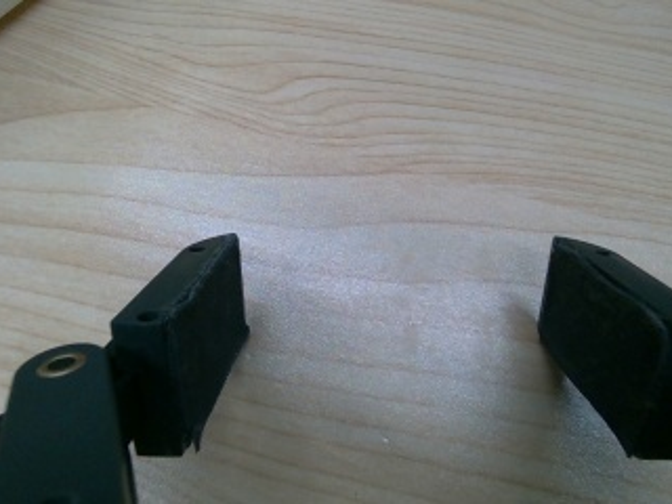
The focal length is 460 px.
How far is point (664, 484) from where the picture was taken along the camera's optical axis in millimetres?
93

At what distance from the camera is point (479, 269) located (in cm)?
12.4

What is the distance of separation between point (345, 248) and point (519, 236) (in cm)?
4.9

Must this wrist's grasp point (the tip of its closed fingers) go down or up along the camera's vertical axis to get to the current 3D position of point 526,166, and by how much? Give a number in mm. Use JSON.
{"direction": "up", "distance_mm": 32}

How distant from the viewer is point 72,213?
0.137 meters

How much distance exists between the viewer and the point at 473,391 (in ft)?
0.365

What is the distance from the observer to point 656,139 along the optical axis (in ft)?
0.448

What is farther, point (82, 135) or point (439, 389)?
point (82, 135)

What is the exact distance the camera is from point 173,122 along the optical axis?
15.0 centimetres

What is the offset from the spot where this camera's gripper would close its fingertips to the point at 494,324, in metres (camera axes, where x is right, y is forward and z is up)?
(0.028, 0.006, -0.013)

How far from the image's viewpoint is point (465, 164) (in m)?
0.137

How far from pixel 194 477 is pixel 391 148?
10.4 centimetres

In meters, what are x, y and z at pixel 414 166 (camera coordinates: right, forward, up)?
(0.024, 0.138, 0.026)

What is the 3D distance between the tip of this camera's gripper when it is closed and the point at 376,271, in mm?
13

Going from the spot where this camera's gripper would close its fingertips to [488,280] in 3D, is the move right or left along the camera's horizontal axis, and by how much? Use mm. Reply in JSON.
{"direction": "right", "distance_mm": 27}

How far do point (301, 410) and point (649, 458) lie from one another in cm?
7.2

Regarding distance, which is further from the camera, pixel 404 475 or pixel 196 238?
pixel 196 238

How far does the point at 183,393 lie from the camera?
70mm

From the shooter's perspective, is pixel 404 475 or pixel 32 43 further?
pixel 32 43

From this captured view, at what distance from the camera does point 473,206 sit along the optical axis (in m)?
0.131

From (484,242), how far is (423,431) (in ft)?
0.175

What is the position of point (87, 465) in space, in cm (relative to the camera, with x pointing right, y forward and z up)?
(-2.5, 4.8, -2.2)

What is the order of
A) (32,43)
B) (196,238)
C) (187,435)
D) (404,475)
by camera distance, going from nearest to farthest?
1. (187,435)
2. (404,475)
3. (196,238)
4. (32,43)

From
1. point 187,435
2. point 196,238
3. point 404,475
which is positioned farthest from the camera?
point 196,238

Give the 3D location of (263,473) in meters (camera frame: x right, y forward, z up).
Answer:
(-0.017, 0.106, -0.051)

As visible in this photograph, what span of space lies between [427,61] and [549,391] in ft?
0.365
